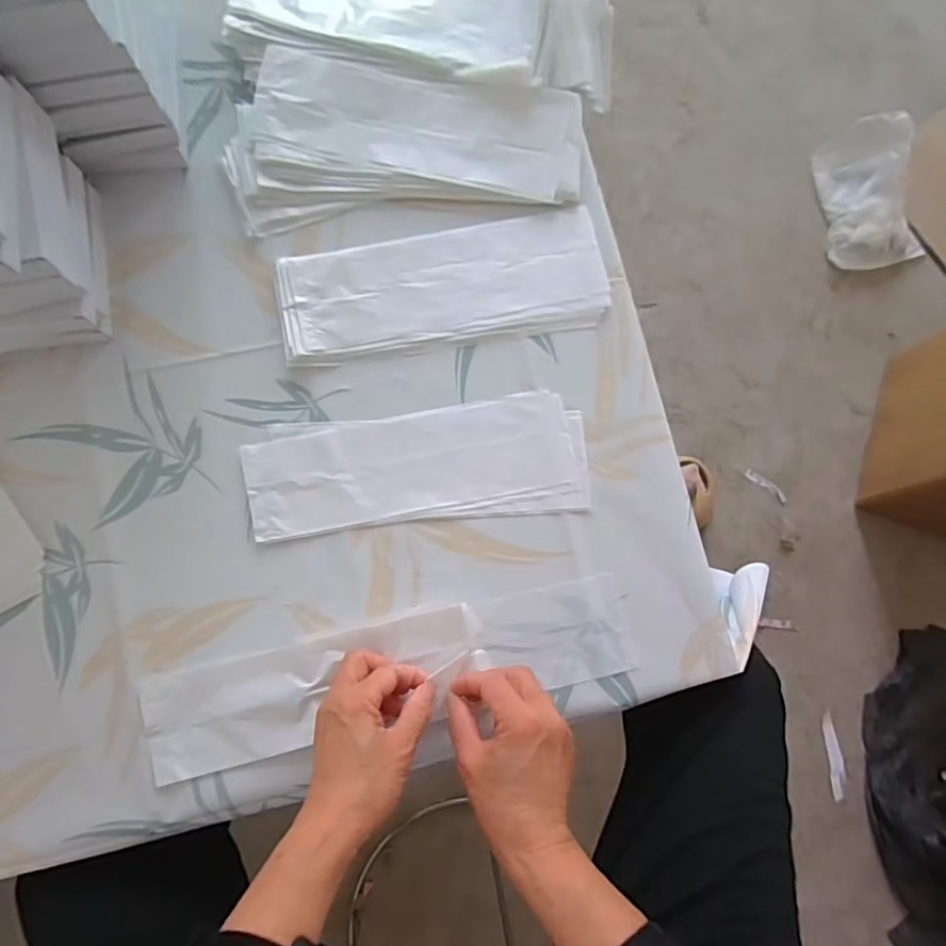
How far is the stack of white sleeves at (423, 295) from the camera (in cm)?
49.4
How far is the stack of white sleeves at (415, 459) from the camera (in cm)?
47.7
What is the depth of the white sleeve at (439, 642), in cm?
44.7
